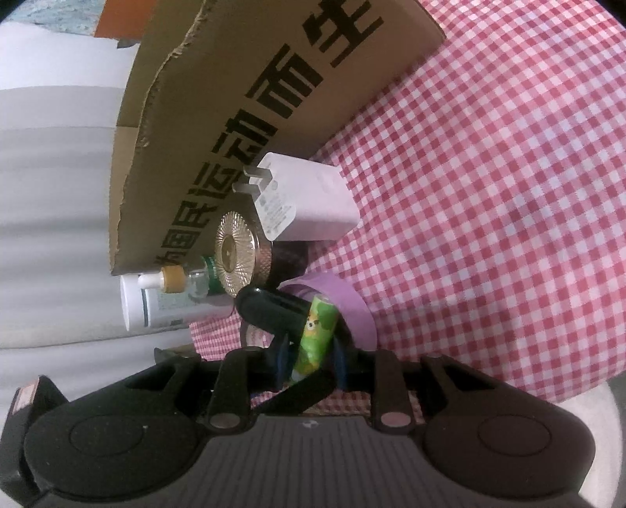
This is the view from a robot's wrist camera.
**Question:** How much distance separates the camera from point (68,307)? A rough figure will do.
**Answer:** Point (68,307) sits 0.81 meters from the camera.

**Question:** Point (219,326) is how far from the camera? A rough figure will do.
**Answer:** Measured from the camera, point (219,326) is 0.31 meters away.

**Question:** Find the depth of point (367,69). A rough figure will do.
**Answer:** The depth at point (367,69) is 0.12 meters.

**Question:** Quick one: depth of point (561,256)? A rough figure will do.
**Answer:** By my estimate, point (561,256) is 0.08 meters from the camera.

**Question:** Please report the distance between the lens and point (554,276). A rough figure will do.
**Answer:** In this image, the depth of point (554,276) is roughly 0.09 meters.

